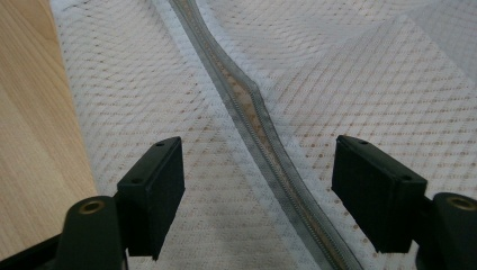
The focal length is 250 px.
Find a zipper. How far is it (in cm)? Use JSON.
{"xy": [255, 119], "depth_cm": 14.0}
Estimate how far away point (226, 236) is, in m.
0.120
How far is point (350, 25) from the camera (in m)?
0.174
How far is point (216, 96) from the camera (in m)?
0.146
